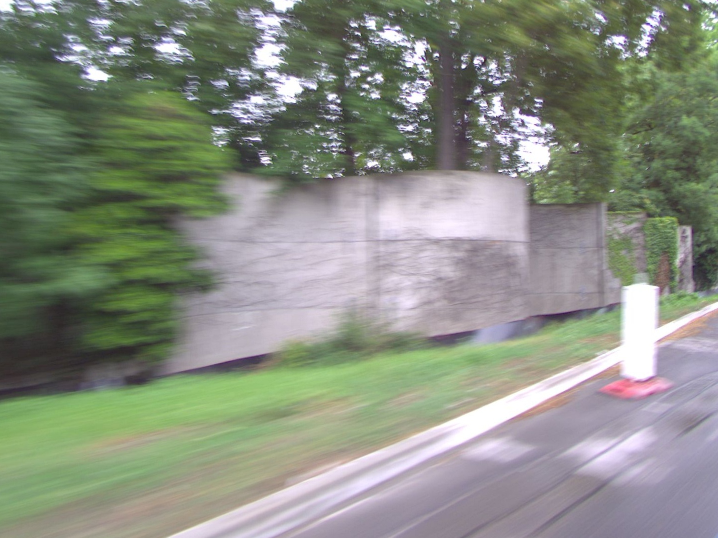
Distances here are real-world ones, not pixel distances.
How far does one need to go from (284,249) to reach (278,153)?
2.28m

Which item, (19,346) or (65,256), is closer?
(65,256)

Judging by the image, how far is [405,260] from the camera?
1119cm

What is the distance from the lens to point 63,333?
27.3 ft

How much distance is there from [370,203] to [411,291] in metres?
2.21

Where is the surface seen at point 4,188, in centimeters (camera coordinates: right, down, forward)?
(-460, -100, 642)

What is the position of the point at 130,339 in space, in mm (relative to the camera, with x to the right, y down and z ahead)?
(-3414, 1022, 7446)

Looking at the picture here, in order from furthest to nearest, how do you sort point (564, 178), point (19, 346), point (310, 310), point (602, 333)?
point (564, 178) > point (310, 310) > point (602, 333) > point (19, 346)

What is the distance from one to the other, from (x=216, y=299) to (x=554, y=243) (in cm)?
1187

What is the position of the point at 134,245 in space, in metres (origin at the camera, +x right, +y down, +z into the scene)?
(-3.37, -0.34, 7.47)

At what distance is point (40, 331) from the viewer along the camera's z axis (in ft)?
27.1

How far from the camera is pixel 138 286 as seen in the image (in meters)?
7.45

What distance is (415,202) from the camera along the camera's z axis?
11078 millimetres

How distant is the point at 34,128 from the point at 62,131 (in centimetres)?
84

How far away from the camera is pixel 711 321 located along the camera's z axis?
42.0ft

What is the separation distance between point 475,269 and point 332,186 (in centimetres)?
383

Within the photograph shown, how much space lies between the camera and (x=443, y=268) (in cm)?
1108

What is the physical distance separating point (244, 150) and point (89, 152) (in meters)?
5.72

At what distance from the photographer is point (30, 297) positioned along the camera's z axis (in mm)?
6607

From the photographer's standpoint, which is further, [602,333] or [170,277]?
[602,333]

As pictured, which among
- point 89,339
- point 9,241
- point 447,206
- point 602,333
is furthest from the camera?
point 447,206

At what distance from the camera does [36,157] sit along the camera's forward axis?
663 cm
